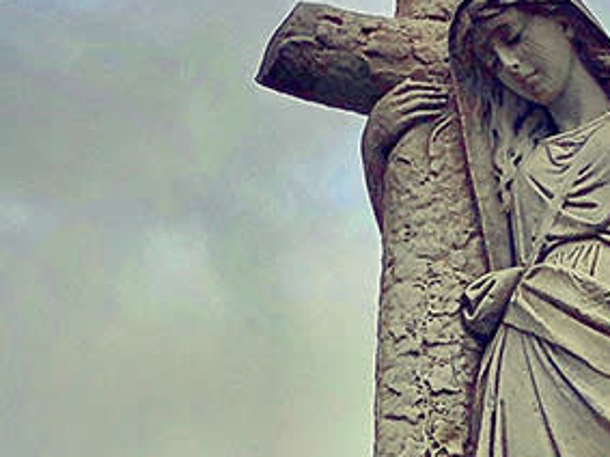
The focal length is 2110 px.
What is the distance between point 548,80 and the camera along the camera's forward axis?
9.56 m

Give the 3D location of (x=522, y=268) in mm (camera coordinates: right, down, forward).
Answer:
(953, 175, 9232)

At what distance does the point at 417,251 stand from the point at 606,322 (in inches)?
46.6

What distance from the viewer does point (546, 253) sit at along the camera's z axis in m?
9.21

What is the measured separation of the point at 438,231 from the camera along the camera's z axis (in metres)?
9.72

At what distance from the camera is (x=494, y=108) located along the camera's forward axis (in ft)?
32.1

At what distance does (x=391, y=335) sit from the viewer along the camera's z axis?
373 inches

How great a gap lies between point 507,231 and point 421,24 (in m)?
1.26

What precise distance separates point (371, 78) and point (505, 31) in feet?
2.73

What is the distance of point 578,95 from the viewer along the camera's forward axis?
9610 mm

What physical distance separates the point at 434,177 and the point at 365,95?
2.03ft

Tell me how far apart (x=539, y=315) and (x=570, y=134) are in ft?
3.23

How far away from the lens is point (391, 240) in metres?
9.81

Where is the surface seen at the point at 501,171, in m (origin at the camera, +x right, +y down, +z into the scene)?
(0.90, -0.26, 9.65)

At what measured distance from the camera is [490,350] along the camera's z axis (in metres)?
9.20

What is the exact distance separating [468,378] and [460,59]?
1524 mm

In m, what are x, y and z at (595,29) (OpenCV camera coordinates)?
(1.33, -0.91, 9.60)

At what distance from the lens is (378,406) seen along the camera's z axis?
9.35 metres
